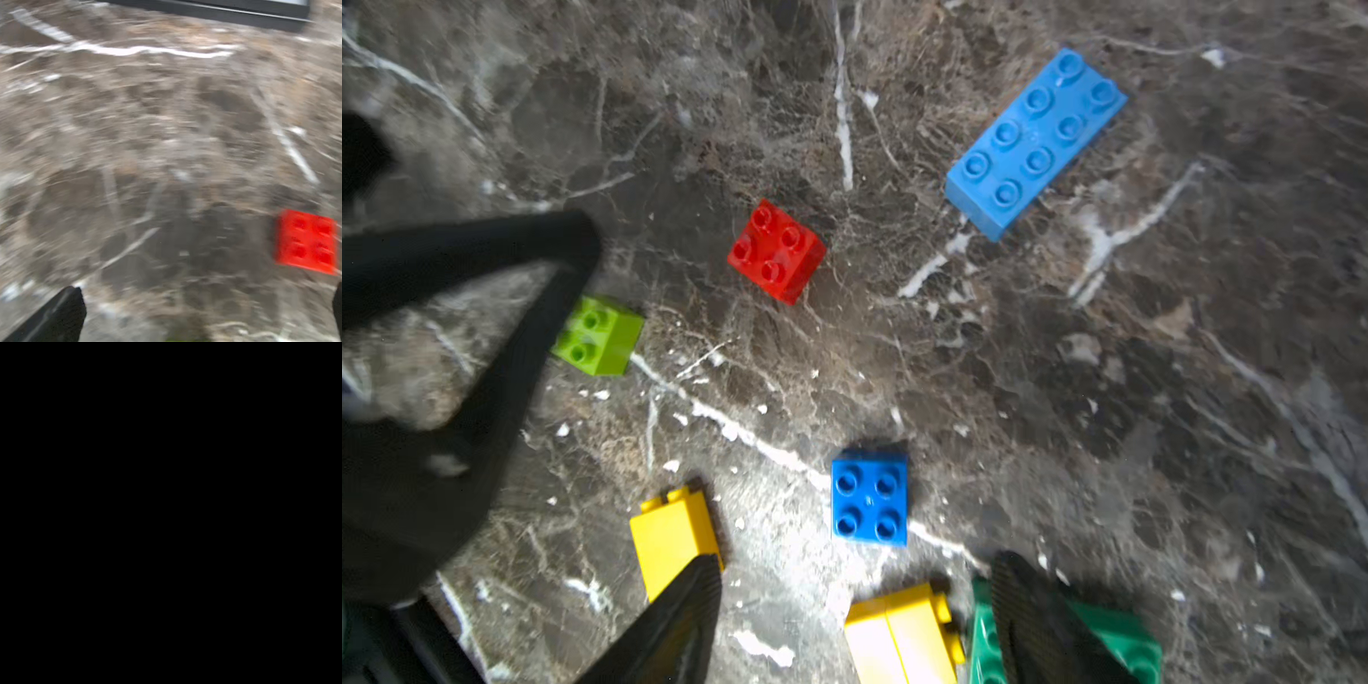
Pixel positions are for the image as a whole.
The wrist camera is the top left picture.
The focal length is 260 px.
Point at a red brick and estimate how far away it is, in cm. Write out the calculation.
Position in the image: (305, 241)
Opposite edges: (302, 268), (313, 215)
Size in the image = √((313 − 302)² + (268 − 215)²) = 54 px
Real size ≈ 3.3 cm
Distance from the camera = focal length × real size / size in the image = 260 × 3.3 / 54 = 15.9 cm
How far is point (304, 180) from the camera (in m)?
0.197
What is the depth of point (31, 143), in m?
0.211
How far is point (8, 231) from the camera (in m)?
0.184
